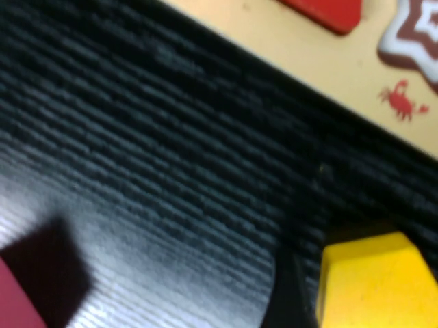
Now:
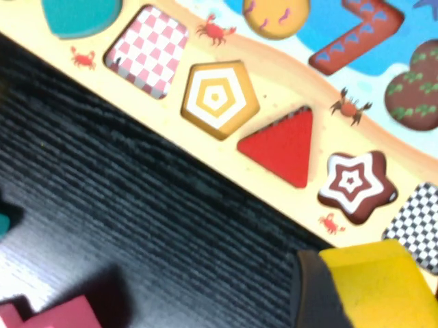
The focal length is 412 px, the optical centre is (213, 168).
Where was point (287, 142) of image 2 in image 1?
out of view
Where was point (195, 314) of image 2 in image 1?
[173, 274]
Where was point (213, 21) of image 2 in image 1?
out of view
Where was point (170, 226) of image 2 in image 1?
[121, 132]
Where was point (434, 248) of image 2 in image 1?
out of view
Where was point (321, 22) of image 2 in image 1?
out of view
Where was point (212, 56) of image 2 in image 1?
out of view
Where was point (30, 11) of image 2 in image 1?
out of view
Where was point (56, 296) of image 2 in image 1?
out of view
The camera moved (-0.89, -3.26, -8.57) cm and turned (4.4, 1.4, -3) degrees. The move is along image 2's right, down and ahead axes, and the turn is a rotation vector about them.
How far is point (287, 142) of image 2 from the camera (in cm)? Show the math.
Same point in image 1: out of view, so can't triangulate
Depth ≈ 19.1 cm
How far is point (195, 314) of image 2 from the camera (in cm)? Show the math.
Same point in image 1: (173, 274)
Lens distortion: small
Without the rotation = (173, 274) rotated by (-4.4, -1.4, 3) degrees = (155, 306)
Shift in x = 155 − 195 = -40 px
Pixels from centre = 155 − 213 = -58 px
Depth = (focal length × move right − pixels from centre × move ahead) ÷ shift = (412 × (-0.89) − (-58) × (-8.57)) ÷ (-40) = (-366.68 − 497.06) ÷ (-40) = -863.74 ÷ (-40) = 21.6 cm
